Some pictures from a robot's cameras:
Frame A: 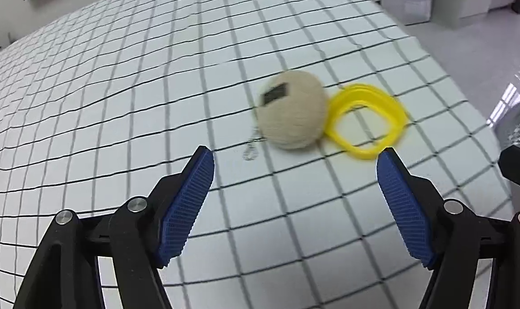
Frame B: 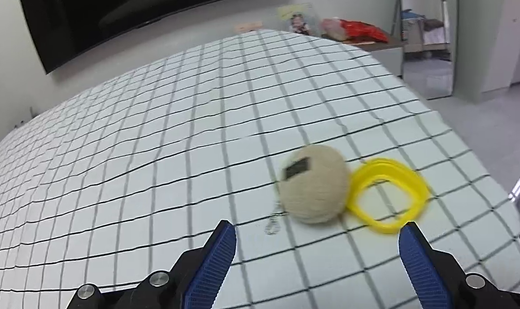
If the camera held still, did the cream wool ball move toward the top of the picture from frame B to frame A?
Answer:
yes
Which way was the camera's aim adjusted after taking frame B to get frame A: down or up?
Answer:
down
